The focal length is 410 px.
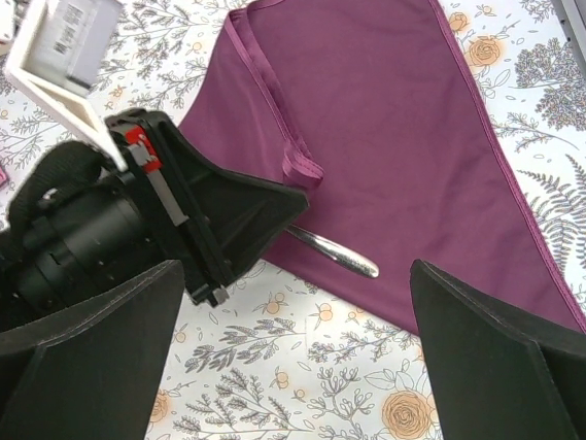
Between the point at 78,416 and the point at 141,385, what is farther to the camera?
the point at 141,385

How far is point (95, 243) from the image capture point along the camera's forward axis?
179mm

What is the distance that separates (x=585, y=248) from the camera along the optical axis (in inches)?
13.02

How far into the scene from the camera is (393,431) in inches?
13.00

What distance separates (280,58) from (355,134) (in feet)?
0.357

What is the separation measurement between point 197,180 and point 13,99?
0.359m

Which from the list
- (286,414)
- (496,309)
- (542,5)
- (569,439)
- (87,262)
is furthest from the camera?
(542,5)

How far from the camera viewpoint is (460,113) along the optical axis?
1.186ft

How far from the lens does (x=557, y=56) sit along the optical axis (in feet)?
1.183

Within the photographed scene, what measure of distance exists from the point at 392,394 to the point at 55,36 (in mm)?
331

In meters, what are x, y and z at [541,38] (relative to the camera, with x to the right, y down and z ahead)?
(0.229, -0.167, 0.365)

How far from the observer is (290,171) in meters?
0.282

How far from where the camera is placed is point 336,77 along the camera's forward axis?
0.385 m

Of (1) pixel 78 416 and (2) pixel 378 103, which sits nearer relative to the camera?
(1) pixel 78 416

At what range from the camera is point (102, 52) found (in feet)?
0.532

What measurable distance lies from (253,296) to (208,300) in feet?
0.538

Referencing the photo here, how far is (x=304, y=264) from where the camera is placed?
1.171 feet

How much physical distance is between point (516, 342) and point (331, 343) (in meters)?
0.285

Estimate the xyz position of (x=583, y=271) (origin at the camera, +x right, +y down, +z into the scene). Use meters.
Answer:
(0.241, 0.043, 0.328)

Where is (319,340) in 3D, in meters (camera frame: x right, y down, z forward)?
(0.023, 0.104, 0.351)

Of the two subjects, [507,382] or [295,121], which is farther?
[295,121]

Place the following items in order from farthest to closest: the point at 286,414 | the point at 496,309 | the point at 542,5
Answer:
the point at 542,5, the point at 286,414, the point at 496,309

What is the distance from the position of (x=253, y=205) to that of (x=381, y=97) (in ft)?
0.660
